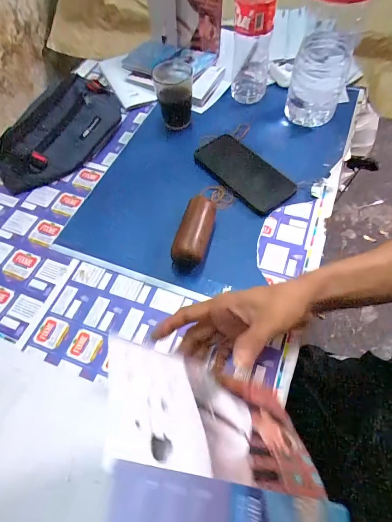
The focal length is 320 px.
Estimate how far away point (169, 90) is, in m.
0.523
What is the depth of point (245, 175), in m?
0.495
